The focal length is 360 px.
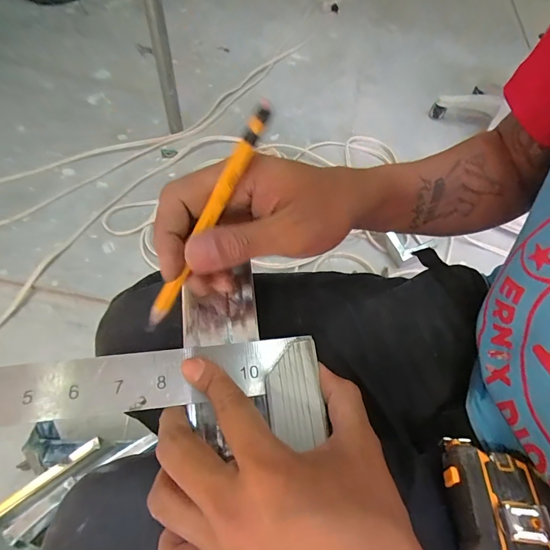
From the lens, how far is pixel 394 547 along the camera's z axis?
0.154 meters

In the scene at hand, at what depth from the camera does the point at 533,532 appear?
221 mm

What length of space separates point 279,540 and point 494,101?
137.6 centimetres

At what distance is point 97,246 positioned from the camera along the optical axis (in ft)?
2.644

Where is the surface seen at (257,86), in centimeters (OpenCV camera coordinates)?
(-6.5, -69.3, 130.9)

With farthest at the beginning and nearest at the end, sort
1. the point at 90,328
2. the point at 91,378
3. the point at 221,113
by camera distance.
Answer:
the point at 221,113 > the point at 90,328 > the point at 91,378

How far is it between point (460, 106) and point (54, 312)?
130.2 cm

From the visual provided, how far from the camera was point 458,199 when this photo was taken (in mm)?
307

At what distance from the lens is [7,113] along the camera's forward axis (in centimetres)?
101.1

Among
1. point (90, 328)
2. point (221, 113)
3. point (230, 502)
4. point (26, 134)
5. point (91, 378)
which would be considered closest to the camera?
point (230, 502)

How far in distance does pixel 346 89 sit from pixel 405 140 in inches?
15.43

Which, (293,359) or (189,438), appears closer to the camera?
(189,438)

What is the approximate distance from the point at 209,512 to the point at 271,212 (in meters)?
0.153

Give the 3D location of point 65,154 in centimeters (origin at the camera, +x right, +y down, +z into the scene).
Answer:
(-57.3, -32.8, 97.0)

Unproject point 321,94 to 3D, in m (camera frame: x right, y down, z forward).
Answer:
(0.184, -0.717, 1.411)

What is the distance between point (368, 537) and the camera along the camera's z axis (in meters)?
0.153

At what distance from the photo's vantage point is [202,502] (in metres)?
0.167

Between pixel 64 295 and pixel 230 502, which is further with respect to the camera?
pixel 64 295

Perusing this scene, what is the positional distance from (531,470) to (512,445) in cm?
1.8

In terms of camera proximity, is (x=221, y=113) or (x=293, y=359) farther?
(x=221, y=113)

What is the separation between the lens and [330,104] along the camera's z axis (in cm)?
140.0

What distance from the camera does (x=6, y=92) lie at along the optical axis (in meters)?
1.056

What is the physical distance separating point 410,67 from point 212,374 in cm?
181.7
